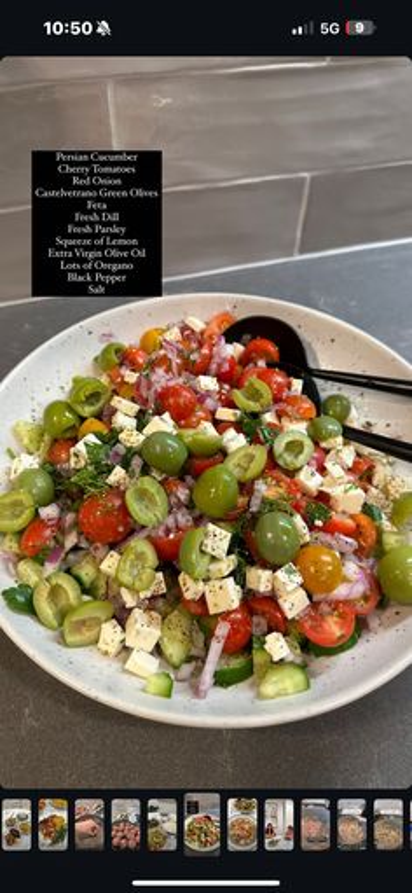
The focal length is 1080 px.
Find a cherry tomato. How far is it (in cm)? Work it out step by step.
Position in the image: (329, 624)
Opposite edges: (299, 628), (355, 619)
Size in pixels = √((355 - 299)² + (628 - 619)²) = 57 px
Actual size ≈ 2.6 cm
Distance = focal length · actual size / size in pixels = 1080 · 2.6 / 57 = 49.3 cm
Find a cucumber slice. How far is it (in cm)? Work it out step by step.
Position in the image: (177, 636)
Opposite edges: (175, 668), (178, 609)
Size in pixels = √((178 - 175)² + (668 - 609)²) = 59 px
Actual size ≈ 2.7 cm
Distance = focal length · actual size / size in pixels = 1080 · 2.7 / 59 = 49.4 cm
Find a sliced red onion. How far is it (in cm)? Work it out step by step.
Position in the image: (212, 659)
Opposite edges: (201, 698), (224, 621)
Size in pixels = √((224 - 201)² + (698 - 621)²) = 80 px
Actual size ≈ 3.6 cm
Distance = focal length · actual size / size in pixels = 1080 · 3.6 / 80 = 48.6 cm
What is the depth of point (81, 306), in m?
0.712
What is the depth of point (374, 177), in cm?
73.0
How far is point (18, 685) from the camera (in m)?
0.525
